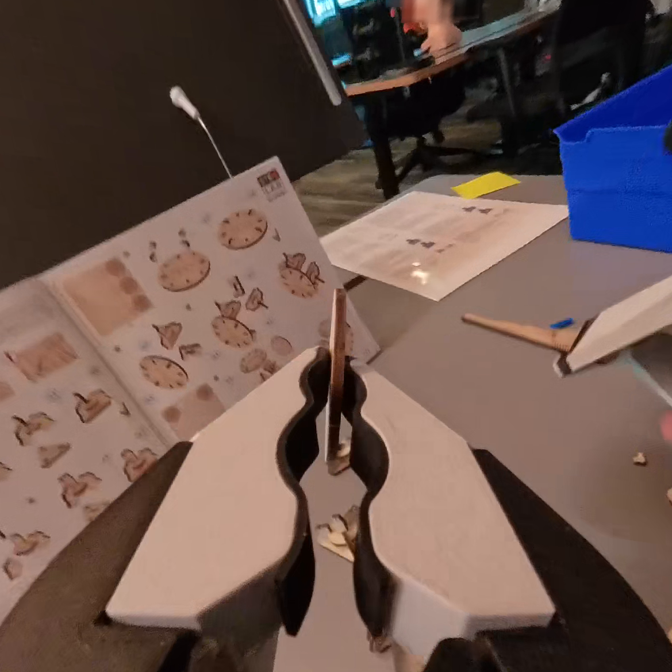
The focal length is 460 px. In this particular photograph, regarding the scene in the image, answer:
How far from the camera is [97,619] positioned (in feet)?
0.194

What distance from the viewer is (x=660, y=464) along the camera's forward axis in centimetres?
23.6

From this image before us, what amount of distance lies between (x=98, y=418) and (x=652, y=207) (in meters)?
0.452

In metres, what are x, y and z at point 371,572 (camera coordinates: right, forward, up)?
(0.006, 0.072, -0.039)

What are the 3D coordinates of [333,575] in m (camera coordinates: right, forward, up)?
(-0.002, 0.235, -0.130)

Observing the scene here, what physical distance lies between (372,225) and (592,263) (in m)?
0.322

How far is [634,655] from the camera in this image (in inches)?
2.13

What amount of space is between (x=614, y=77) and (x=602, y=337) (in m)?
2.673

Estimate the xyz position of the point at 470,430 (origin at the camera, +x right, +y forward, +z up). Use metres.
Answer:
(0.089, 0.297, -0.063)

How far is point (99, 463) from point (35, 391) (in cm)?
5.7

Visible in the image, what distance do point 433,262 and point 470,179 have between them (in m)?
0.271

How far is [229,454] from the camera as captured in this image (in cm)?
9.1

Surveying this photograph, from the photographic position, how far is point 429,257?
0.541 metres

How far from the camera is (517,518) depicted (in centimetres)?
7.5

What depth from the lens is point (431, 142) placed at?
3440mm

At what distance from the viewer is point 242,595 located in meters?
0.062

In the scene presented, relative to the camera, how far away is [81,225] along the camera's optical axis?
0.319 m
